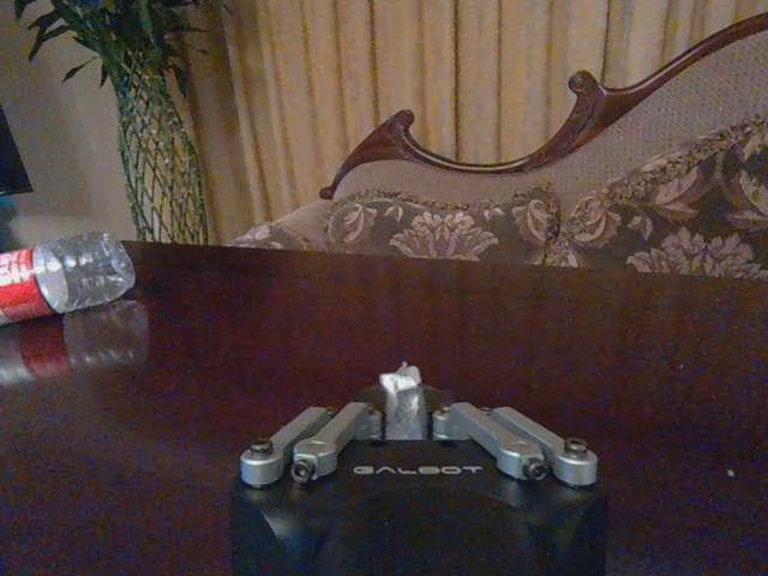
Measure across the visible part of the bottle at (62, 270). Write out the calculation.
Physical size ≈ 6.3 cm
Endpoints: (56, 239), (70, 311)
Size in the image = √((70 - 56)² + (311 - 239)²) = 73 px
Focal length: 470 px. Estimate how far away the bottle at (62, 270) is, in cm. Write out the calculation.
Distance = focal length × physical size / size in the image = 470 × 6.3 / 73 = 40.6 cm
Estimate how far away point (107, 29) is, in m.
1.641
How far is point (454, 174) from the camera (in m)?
1.583
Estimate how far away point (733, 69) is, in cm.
119.8
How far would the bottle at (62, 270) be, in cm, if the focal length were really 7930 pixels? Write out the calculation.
Distance = focal length × physical size / size in the image = 7930 × 6.3 / 73 = 684.4 cm
